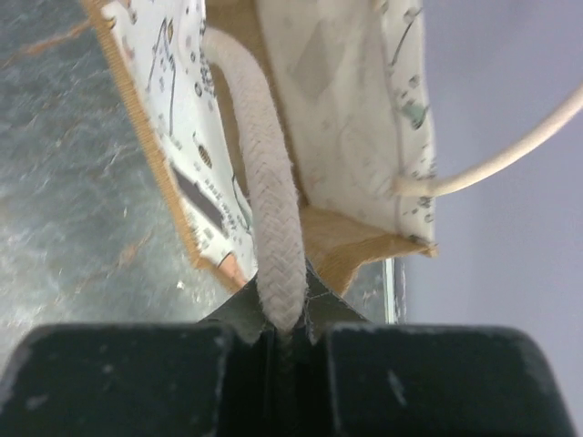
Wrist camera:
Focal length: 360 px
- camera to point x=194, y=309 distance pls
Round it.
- 14in
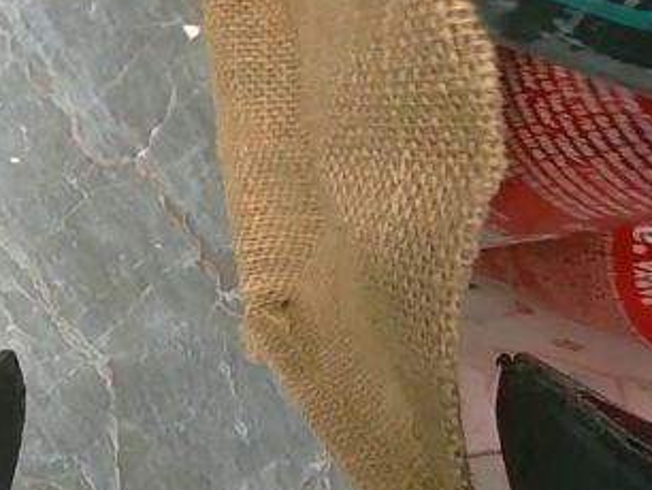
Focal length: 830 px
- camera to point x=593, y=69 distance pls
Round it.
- 4in
